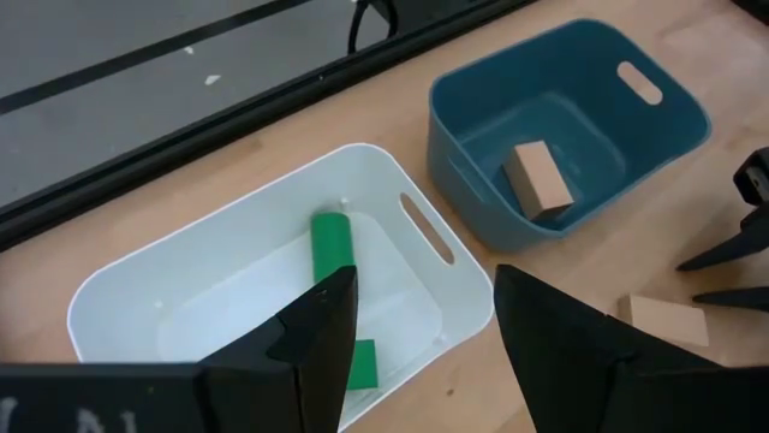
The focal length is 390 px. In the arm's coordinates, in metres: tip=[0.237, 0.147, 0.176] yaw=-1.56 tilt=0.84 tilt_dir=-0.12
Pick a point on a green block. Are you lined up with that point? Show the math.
Green block: at (364, 378)
Spot straight below the gripper: (368, 364)
Gap right in the image: about -0.001 m
Gap up in the image: about -0.008 m
Image right, in the arm's axes = (cos(yaw), sin(yaw)) = (cos(-1.56), sin(-1.56)) = (0.011, -1.000)
Image up, in the arm's axes = (-sin(yaw), cos(yaw)) = (1.000, 0.011)
Move = gap right * image right + gap up * image up = -0.001 * (0.011, -1.000) + (-0.008) * (1.000, 0.011) = (-0.008, 0.001) m
Goal = tip + move = (0.237, 0.147) + (-0.008, 0.001) = (0.229, 0.148) m
Distance to move = sqrt((-0.008)^2 + 0.001^2) = 0.008 m
Lined up (within 0.02 m)? 0.008 < 0.02, so yes
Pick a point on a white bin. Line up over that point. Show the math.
White bin: at (164, 306)
Spot straight below the gripper: (368, 364)
Gap right in the image: about -0.138 m
Gap up in the image: about 0.036 m
Image right, in the arm's axes = (cos(yaw), sin(yaw)) = (cos(-1.56), sin(-1.56)) = (0.011, -1.000)
Image up, in the arm's axes = (-sin(yaw), cos(yaw)) = (1.000, 0.011)
Move = gap right * image right + gap up * image up = -0.138 * (0.011, -1.000) + 0.036 * (1.000, 0.011) = (0.034, 0.138) m
Goal = tip + move = (0.237, 0.147) + (0.034, 0.138) = (0.271, 0.285) m
Distance to move = sqrt(0.034^2 + 0.138^2) = 0.142 m
Lined up to begin with (within 0.02 m)? 0.142 >= 0.02, so no
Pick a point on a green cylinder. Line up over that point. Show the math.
Green cylinder: at (329, 224)
Spot straight below the gripper: (368, 364)
Gap right in the image: about -0.030 m
Gap up in the image: about 0.098 m
Image right, in the arm's axes = (cos(yaw), sin(yaw)) = (cos(-1.56), sin(-1.56)) = (0.011, -1.000)
Image up, in the arm's axes = (-sin(yaw), cos(yaw)) = (1.000, 0.011)
Move = gap right * image right + gap up * image up = -0.030 * (0.011, -1.000) + 0.098 * (1.000, 0.011) = (0.098, 0.031) m
Goal = tip + move = (0.237, 0.147) + (0.098, 0.031) = (0.335, 0.178) m
Distance to move = sqrt(0.098^2 + 0.031^2) = 0.103 m
Lined up to begin with (within 0.02 m)? 0.103 >= 0.02, so no
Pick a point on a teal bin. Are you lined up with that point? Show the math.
Teal bin: at (546, 92)
Spot straight below the gripper: (368, 364)
Gap right in the image: about 0.174 m
Gap up in the image: about 0.262 m
Image right, in the arm's axes = (cos(yaw), sin(yaw)) = (cos(-1.56), sin(-1.56)) = (0.011, -1.000)
Image up, in the arm's axes = (-sin(yaw), cos(yaw)) = (1.000, 0.011)
Move = gap right * image right + gap up * image up = 0.174 * (0.011, -1.000) + 0.262 * (1.000, 0.011) = (0.264, -0.171) m
Goal = tip + move = (0.237, 0.147) + (0.264, -0.171) = (0.501, -0.024) m
Distance to move = sqrt(0.264^2 + (-0.171)^2) = 0.315 m
Lined up (within 0.02 m)? 0.315 >= 0.02, so no
